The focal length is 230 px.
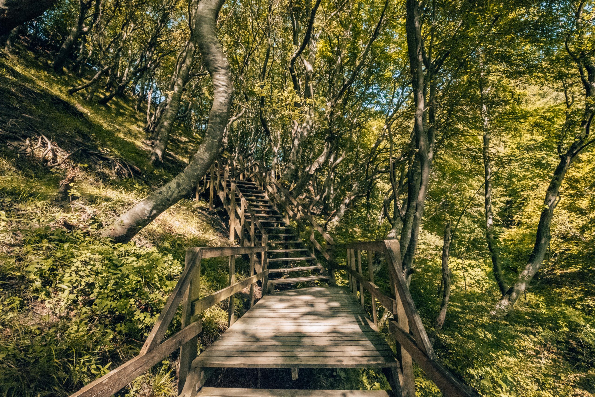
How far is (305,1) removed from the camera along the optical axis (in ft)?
27.6

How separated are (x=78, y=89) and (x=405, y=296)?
15.9 metres

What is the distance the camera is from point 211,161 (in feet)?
14.7

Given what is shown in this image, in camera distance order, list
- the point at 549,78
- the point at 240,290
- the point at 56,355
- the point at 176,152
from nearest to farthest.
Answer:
the point at 56,355 < the point at 240,290 < the point at 549,78 < the point at 176,152

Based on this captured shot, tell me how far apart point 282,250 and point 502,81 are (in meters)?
8.30

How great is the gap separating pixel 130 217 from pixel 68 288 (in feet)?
4.97

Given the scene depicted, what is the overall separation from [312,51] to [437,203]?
842 cm

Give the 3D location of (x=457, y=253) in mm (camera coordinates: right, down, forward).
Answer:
(7598, 2619, 10992)

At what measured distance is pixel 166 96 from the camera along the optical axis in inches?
564

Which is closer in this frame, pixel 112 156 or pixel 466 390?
pixel 466 390

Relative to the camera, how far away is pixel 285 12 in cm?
1065

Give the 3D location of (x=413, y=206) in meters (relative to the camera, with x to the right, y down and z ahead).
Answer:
(2.48, 0.17, 4.96)

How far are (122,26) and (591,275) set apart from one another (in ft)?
79.9

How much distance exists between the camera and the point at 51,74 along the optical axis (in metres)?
11.6

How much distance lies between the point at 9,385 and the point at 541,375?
437 inches

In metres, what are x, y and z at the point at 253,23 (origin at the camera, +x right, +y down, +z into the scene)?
(-2.18, -8.75, 11.61)

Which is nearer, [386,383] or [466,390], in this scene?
[466,390]

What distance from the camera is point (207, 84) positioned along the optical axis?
15766 mm

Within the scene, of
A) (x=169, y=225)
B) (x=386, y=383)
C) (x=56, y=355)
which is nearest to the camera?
(x=56, y=355)

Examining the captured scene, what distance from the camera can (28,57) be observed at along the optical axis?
1145cm

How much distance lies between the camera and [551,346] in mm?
7887

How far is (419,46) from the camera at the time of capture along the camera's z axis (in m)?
5.00

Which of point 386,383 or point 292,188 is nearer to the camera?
point 386,383
